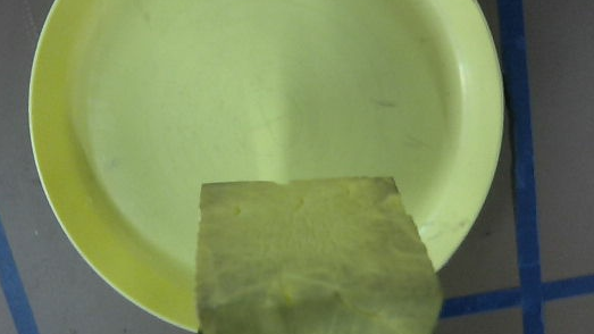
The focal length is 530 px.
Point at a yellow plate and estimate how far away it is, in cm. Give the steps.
Position in the image: (264, 27)
Endpoints: (32, 147), (489, 32)
Apparent span = sqrt((489 - 32)**2 + (147 - 32)**2) = 471 px
Actual span ~ 18.2 cm
Distance from the camera = focal length * actual span / apparent span = 530 * 18.2 / 471 = 20.5 cm
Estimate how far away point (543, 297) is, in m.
0.246
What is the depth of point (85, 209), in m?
0.222
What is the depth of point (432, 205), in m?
0.224
